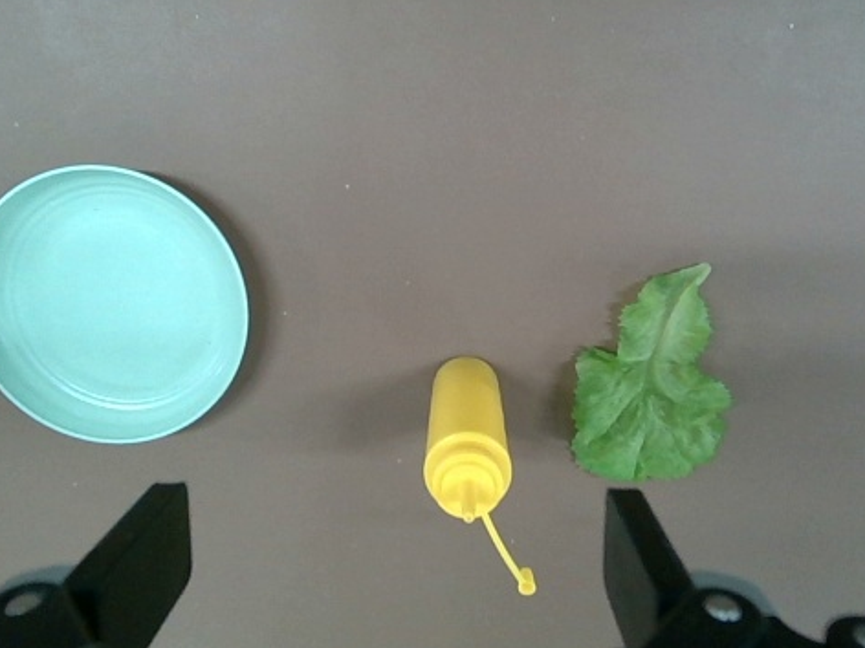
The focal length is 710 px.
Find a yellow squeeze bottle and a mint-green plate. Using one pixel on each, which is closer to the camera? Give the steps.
Yellow squeeze bottle: pixel (468, 458), depth ≈ 37.2 cm
Mint-green plate: pixel (105, 302), depth ≈ 50.5 cm
Comparison: 37.2 < 50.5
Closer to the camera: yellow squeeze bottle
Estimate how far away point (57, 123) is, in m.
0.487
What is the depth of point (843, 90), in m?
0.474
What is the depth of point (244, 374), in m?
0.518
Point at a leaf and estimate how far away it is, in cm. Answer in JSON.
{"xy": [647, 412], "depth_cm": 50.7}
